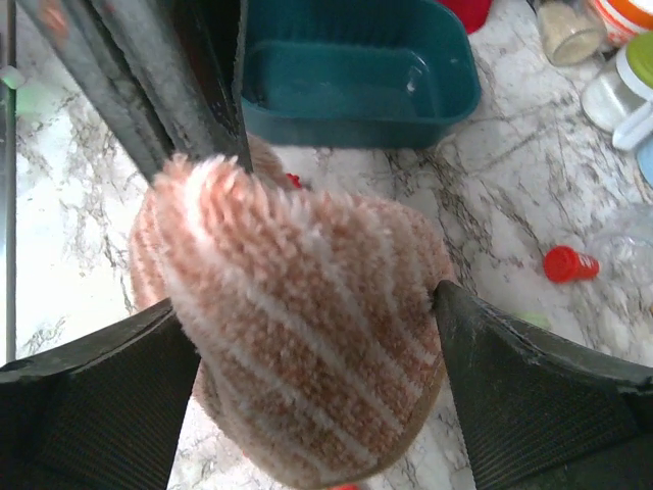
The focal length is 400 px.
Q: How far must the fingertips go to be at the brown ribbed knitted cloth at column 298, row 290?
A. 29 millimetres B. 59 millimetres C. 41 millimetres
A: C.
